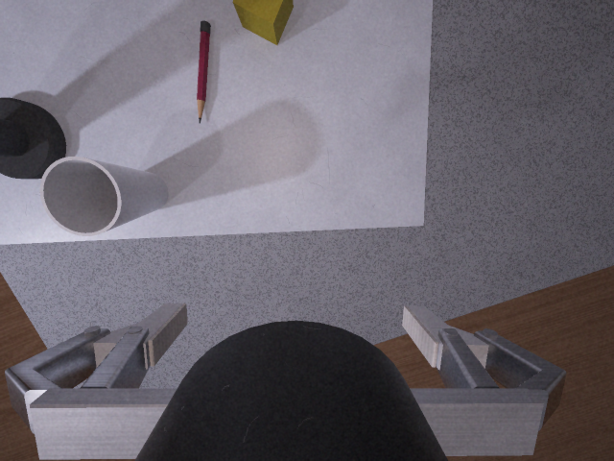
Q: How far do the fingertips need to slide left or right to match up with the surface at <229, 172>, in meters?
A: Just about 0.085 meters to the left.
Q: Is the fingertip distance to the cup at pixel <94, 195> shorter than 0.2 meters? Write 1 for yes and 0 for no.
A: 0
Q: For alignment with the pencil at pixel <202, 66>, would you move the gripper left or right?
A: Left!
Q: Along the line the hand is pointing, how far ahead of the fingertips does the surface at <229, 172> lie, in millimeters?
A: It's 227 millimeters.
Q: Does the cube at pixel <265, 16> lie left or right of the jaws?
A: I'm going with left.
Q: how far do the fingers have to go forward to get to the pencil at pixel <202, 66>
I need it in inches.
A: Roughly 8.5 inches.
